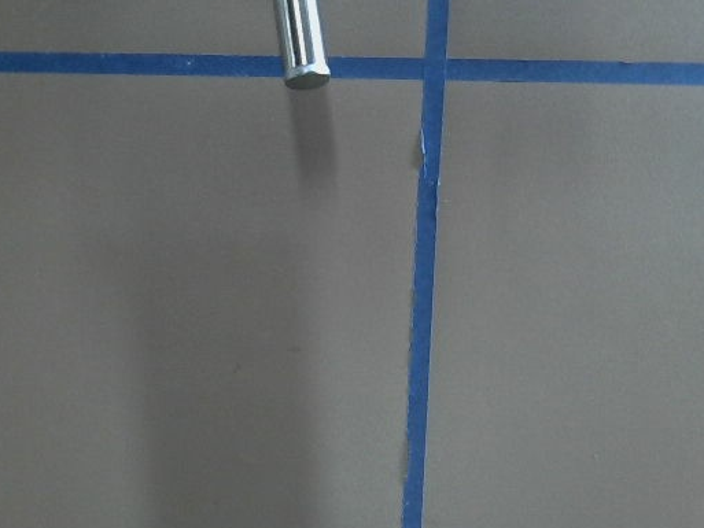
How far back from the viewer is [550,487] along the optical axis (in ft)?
1.041

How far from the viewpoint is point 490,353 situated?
31.4 cm

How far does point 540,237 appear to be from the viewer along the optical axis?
1.012 feet

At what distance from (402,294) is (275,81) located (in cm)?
12.1

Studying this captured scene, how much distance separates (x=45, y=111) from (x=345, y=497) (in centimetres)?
24.6

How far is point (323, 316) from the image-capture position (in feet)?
1.038

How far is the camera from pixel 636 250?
307 mm

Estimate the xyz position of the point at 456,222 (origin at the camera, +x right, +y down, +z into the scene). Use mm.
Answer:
(51, -20, 310)

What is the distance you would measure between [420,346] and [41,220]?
201 millimetres

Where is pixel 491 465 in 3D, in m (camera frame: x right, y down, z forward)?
(0.071, 0.102, 0.318)

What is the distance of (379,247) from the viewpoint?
31.3cm

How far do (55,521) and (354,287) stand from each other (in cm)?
20.4

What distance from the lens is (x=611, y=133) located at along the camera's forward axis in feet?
0.995

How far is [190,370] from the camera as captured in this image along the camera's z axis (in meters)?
0.322

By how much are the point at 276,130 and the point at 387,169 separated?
0.057m

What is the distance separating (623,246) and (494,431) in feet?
0.361

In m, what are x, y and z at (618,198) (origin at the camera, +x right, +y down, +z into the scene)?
(0.127, -0.031, 0.305)

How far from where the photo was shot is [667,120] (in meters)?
0.302

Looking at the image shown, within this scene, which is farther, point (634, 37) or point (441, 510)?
point (441, 510)
